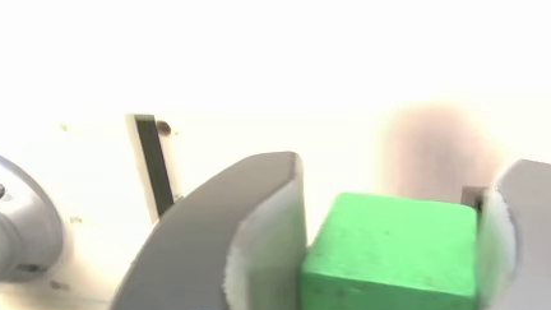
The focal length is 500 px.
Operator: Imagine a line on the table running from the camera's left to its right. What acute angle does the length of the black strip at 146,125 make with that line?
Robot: approx. 85°
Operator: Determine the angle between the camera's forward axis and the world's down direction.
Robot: approx. 29°
